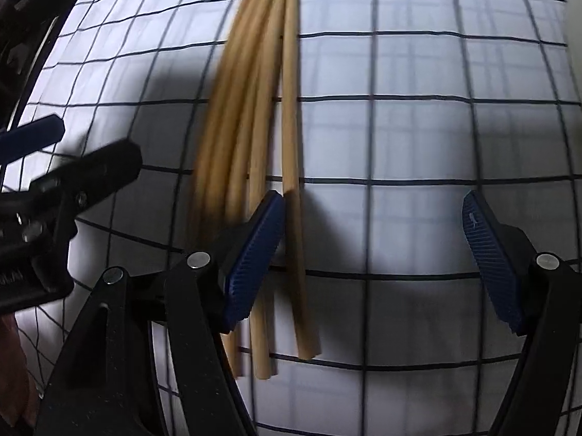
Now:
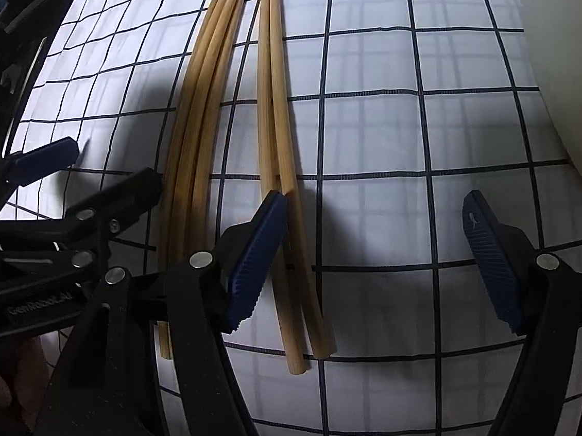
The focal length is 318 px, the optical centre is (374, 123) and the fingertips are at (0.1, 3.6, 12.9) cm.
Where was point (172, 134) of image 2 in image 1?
[205, 128]
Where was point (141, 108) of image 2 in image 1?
[166, 98]
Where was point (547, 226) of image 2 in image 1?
out of view
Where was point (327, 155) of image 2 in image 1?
[376, 159]
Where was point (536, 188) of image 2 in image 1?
[577, 202]
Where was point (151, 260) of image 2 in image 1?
[174, 263]
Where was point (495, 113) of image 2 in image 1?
[542, 125]
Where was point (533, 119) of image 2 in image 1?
[574, 133]
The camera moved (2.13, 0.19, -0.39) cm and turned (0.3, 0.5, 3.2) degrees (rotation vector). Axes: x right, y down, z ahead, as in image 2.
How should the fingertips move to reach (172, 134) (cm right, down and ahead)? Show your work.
In image 1: (205, 128)
Lens distortion: too large to triangulate
Estimated depth ≈ 14.4 cm
Right of the camera ≈ -10.7 cm
Down from the camera ≈ 0.6 cm
From the fingertips = (right, down, depth) − fingertips = (-10.7, 0.6, 14.4) − (0.1, 3.6, 12.9) = (-10.8, -3.0, 1.5) cm
Between the fingers? no
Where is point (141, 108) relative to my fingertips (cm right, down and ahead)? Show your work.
In image 1: (166, 98)
Lens distortion: too large to triangulate
Estimated depth ≈ 15.5 cm
Right of the camera ≈ -14.2 cm
Down from the camera ≈ -0.9 cm
From the fingertips = (right, down, depth) − fingertips = (-14.2, -0.9, 15.5) − (0.1, 3.6, 12.9) = (-14.3, -4.5, 2.6) cm
Between the fingers? no
